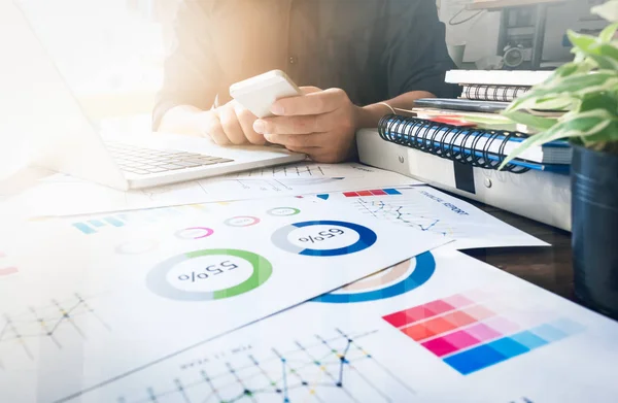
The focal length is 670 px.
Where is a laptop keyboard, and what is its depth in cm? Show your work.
Location: (158, 159)
Edges: (113, 157), (232, 161)
Span in the image = sqrt((232 - 113)**2 + (161 - 157)**2) = 119 px
True span ~ 16.3 cm
Depth = focal length * true span / span in the image = 670 * 16.3 / 119 = 91.8 cm
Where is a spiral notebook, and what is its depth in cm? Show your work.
Location: (473, 145)
Edges: (378, 127), (570, 162)
Span in the image = sqrt((570 - 378)**2 + (162 - 127)**2) = 195 px
True span ~ 20.6 cm
Depth = focal length * true span / span in the image = 670 * 20.6 / 195 = 70.8 cm
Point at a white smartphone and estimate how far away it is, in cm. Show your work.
Location: (264, 92)
Edges: (232, 97), (296, 85)
Span in the image = sqrt((296 - 232)**2 + (97 - 85)**2) = 65 px
True span ~ 8.4 cm
Depth = focal length * true span / span in the image = 670 * 8.4 / 65 = 86.6 cm
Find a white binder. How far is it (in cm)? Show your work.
Location: (476, 182)
Edges: (358, 147), (569, 207)
Span in the image = sqrt((569 - 358)**2 + (207 - 147)**2) = 219 px
True span ~ 23.6 cm
Depth = focal length * true span / span in the image = 670 * 23.6 / 219 = 72.2 cm
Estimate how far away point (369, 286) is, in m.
0.545
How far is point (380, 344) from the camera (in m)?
0.476
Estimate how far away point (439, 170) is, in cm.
79.4
